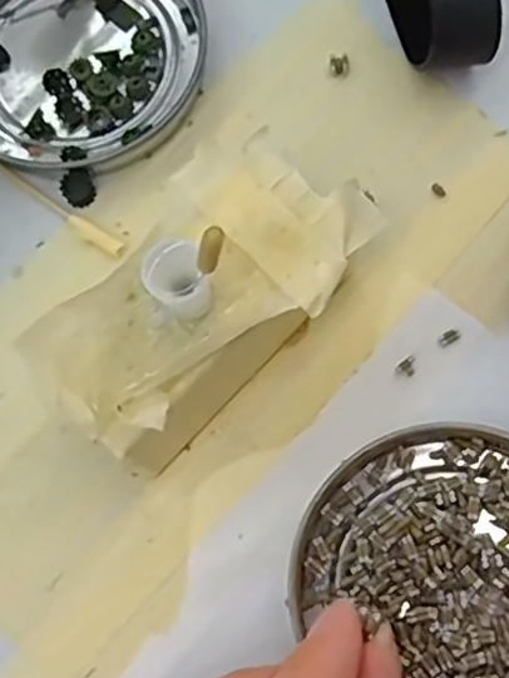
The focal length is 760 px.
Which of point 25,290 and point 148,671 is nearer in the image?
point 148,671

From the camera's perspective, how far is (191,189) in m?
0.19

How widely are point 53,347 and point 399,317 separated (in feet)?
0.29

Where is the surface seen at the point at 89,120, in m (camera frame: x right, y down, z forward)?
(-0.047, -0.063, 0.237)

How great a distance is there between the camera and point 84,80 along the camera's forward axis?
0.781 feet

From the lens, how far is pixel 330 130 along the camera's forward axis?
22.7 cm

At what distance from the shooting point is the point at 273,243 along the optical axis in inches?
7.22

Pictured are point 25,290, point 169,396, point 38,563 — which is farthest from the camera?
point 25,290

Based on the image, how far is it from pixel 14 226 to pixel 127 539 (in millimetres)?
96

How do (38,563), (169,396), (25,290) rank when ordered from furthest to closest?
(25,290), (38,563), (169,396)

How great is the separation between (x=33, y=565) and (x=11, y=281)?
0.08 metres

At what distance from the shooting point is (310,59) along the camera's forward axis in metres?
0.23

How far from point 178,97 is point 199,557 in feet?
0.44

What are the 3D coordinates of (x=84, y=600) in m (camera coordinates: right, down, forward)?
(-0.044, 0.068, 0.197)

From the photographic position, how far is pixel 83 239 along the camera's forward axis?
225mm

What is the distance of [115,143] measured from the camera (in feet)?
0.76

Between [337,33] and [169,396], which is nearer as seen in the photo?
[169,396]

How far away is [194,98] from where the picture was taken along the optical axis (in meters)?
0.24

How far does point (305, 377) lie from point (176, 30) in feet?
0.38

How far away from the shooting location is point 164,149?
0.762ft

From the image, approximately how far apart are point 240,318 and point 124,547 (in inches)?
2.73

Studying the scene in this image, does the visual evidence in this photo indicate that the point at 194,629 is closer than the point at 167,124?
Yes

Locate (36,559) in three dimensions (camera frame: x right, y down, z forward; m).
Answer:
(-0.057, 0.058, 0.202)
